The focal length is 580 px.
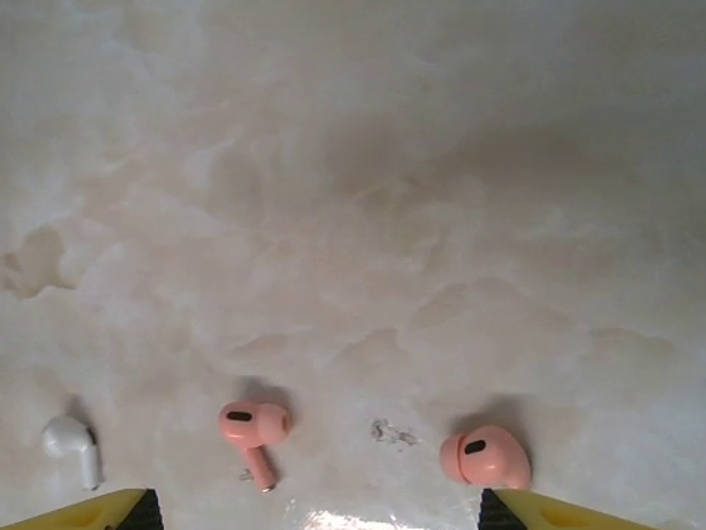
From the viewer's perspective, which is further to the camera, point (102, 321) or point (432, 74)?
point (102, 321)

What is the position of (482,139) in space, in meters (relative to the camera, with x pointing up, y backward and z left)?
(0.032, -0.155, -0.033)

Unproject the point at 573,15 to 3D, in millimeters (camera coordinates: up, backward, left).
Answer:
(59, -144, -52)

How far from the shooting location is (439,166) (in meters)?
0.160

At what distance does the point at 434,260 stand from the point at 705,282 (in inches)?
2.50

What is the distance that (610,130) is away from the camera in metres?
0.142

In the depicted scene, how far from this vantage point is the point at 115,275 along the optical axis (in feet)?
0.701

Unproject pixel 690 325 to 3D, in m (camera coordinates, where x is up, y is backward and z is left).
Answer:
(-0.014, -0.138, -0.078)

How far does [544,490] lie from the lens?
0.504 feet

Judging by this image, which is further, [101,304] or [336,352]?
[101,304]

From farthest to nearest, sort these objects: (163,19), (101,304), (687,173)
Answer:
(101,304)
(163,19)
(687,173)

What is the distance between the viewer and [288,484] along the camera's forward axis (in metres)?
0.188

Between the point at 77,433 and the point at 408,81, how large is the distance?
181 millimetres

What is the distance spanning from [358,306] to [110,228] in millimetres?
104

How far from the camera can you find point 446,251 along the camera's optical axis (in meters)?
0.161

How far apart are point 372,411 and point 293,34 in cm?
11.5

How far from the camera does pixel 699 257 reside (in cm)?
13.6

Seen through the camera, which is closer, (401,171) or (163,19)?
(401,171)

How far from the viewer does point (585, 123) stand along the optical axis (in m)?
0.144

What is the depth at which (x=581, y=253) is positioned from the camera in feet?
0.481

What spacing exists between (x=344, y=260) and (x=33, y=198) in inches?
5.59

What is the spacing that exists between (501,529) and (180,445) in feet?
0.503

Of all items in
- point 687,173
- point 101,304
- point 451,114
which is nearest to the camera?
point 687,173
